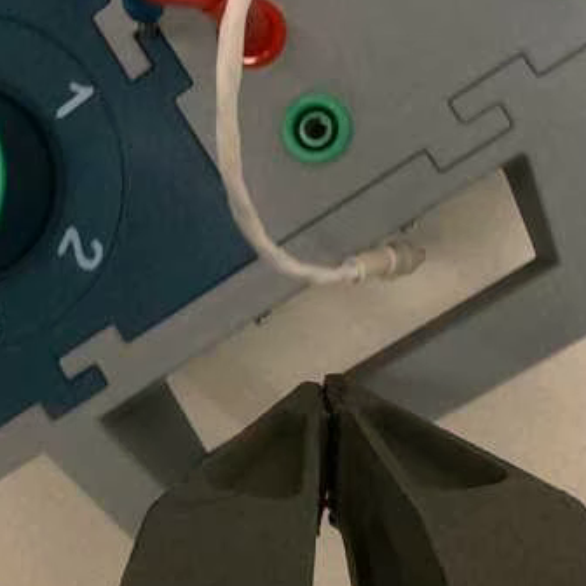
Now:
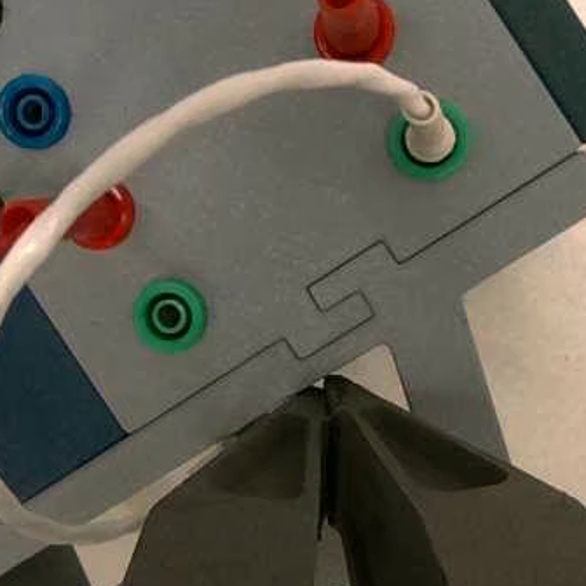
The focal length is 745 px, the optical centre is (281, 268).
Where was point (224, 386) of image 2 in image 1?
[364, 198]
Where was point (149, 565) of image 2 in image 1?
on the gripper
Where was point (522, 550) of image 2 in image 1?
on the gripper
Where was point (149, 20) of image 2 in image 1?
out of view
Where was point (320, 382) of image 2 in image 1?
on the gripper
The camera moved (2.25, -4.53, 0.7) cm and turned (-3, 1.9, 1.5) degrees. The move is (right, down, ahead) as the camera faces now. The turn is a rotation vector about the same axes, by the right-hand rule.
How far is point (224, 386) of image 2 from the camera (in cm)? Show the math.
In image 1: (364, 198)
Lens distortion: small
Without the rotation = (364, 198) rotated by (3, -1.9, -1.5) degrees = (337, 157)
Shift in y = 157 - 386 = -229 px
Pixels from centre = 157 - 268 = -111 px
Depth = (focal length * move down - pixels from centre * move ahead) / shift = (745 * (-4.53) - (-111) * 0.7) / (-229) = (-3374.85 - (-77.7)) / (-229) = -3297.15 / (-229) = 14.4 cm
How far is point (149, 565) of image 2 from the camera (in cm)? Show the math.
In image 1: it moves with the camera, so can't triangulate
Estimated depth: about 7.1 cm
